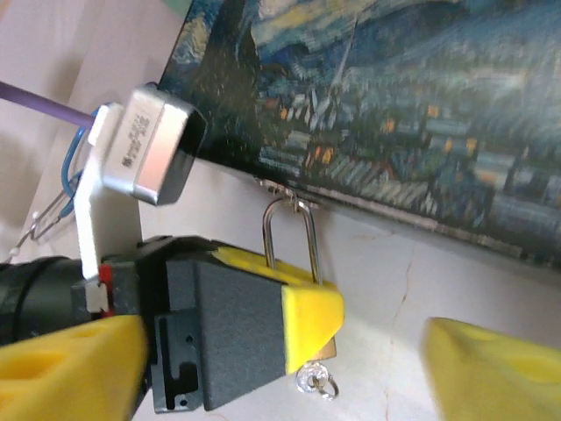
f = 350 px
EE-frame delta to the brass padlock at x=330, y=348 (m; use signs: + is right and down and forward) = [0.022, 0.054, 0.043]
